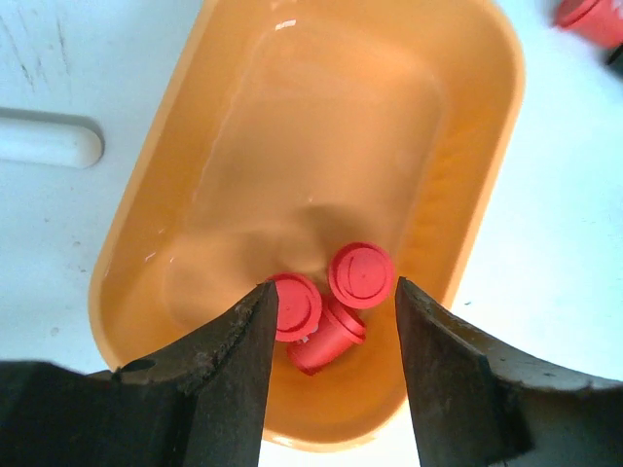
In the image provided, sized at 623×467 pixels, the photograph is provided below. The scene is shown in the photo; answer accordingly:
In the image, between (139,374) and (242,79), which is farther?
(242,79)

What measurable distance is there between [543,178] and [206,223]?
0.229 m

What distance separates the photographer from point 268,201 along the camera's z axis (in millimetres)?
241

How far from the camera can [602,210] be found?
0.264 m

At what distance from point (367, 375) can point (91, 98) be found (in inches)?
9.37

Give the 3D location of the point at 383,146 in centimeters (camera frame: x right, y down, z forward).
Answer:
(4.6, -5.8, 24.7)

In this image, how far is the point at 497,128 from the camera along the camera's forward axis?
0.196 metres

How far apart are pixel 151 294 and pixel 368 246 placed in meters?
0.129

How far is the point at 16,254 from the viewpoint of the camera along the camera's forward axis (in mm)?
231

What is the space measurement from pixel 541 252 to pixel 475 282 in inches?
2.05

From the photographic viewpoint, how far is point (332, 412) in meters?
0.200

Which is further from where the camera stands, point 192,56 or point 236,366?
point 192,56

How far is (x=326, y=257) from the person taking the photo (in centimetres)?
24.4

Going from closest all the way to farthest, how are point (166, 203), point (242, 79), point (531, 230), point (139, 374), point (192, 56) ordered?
1. point (139, 374)
2. point (192, 56)
3. point (166, 203)
4. point (242, 79)
5. point (531, 230)

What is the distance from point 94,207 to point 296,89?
147 millimetres

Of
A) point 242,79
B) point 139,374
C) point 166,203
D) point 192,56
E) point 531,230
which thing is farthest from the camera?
point 531,230

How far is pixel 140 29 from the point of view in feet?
0.784

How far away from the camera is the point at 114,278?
0.592 ft

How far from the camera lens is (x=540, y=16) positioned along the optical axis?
262mm

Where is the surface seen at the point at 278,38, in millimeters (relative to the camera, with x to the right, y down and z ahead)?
(-21, -125, 240)

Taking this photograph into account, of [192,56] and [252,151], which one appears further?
[252,151]

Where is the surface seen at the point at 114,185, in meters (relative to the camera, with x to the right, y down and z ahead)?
(-0.124, -0.031, 0.237)

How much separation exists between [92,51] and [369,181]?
0.631 ft
